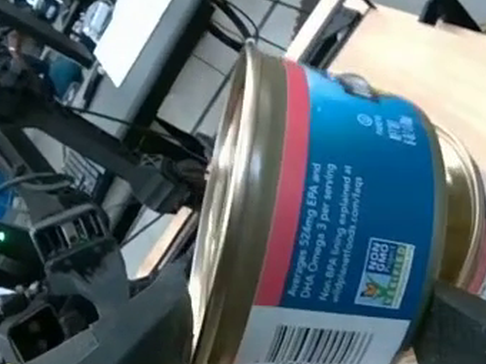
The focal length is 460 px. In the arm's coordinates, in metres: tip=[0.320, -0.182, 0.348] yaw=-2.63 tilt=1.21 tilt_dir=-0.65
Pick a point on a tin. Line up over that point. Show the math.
Tin: at (315, 273)
Going straight down, the gripper lands: right of the picture
Offset right in the picture ≈ 0.014 m (as if seen from straight overhead; perspective puts the point's pixel left of the landing spot)
Offset up in the picture ≈ -0.008 m
Picture right, in the arm's axes = (cos(yaw), sin(yaw)) = (cos(-2.63), sin(-2.63)) = (-0.872, -0.490)
Picture up, in the arm's axes = (-sin(yaw), cos(yaw)) = (0.490, -0.872)
Move = offset right × picture right + offset up × picture up = 0.014 × (-0.872, -0.490) + (-0.008) × (0.490, -0.872) = (-0.016, 0.000) m
Target = tip + move = (0.320, -0.182) + (-0.016, 0.000) = (0.304, -0.182) m
Length of the move = √((-0.016)² + 0.000²) = 0.016 m
Lined up before moving (within 0.02 m)? 0.016 < 0.02, so yes
